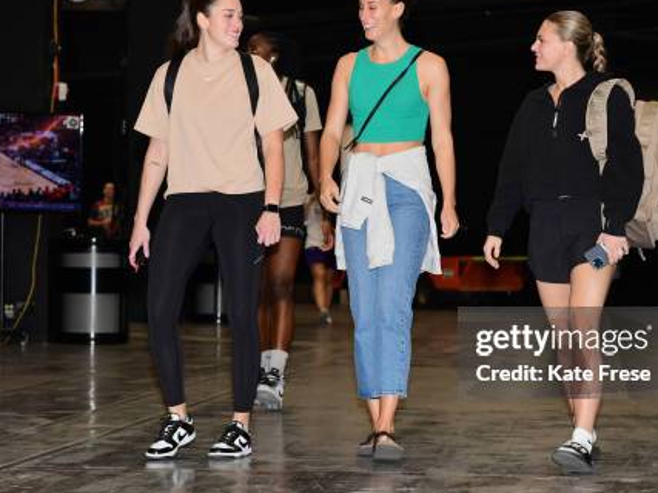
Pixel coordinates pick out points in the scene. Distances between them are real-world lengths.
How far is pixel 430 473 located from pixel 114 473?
1036mm

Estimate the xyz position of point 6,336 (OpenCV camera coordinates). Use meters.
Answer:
(-2.37, 0.66, 10.78)

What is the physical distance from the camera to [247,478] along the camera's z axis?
4.67 meters

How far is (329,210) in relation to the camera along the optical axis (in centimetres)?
547

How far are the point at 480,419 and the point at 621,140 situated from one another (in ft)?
6.13

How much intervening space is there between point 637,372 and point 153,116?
497 centimetres

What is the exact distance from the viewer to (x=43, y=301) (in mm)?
11337

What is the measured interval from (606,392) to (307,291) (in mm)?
14403

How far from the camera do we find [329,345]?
1089 cm

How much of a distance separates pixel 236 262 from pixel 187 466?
715mm

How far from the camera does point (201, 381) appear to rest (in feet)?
26.2

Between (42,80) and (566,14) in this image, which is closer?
(566,14)

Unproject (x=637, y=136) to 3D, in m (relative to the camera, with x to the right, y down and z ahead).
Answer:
(1.04, -0.37, 4.90)

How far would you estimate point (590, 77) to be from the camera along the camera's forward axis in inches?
198

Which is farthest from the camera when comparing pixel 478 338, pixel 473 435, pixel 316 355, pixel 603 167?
pixel 478 338

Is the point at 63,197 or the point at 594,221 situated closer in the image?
the point at 594,221

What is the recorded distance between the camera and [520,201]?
525 centimetres

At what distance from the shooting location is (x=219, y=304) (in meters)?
13.7

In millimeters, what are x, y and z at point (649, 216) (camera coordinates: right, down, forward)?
(1088, -102, 4907)

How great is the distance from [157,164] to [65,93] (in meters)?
6.60

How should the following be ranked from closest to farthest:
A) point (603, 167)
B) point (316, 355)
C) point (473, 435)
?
point (603, 167)
point (473, 435)
point (316, 355)

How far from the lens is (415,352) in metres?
10.4
